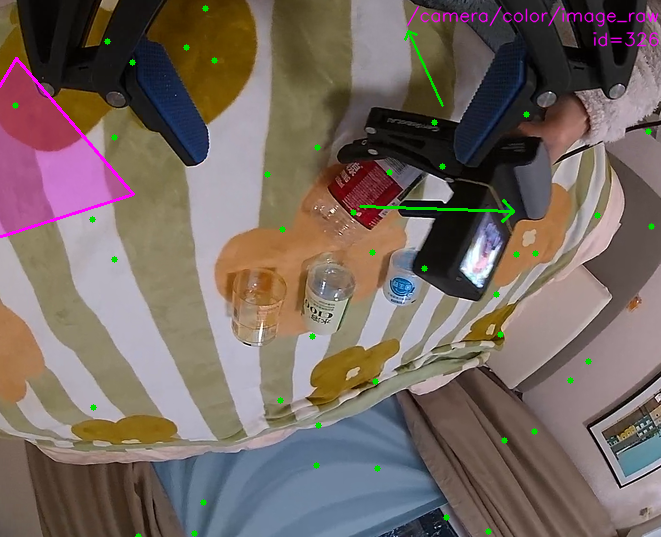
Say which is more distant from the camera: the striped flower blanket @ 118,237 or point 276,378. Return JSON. {"value": "point 276,378"}
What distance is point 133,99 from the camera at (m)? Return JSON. {"value_m": 0.061}
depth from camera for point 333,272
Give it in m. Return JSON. {"value_m": 0.372}
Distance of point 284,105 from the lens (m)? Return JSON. {"value_m": 0.206}
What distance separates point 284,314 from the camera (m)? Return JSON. {"value_m": 0.427}
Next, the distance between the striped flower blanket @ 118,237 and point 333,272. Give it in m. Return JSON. {"value_m": 0.254}
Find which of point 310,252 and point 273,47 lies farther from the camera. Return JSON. {"value": "point 310,252"}
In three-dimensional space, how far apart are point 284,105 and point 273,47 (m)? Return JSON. {"value_m": 0.051}
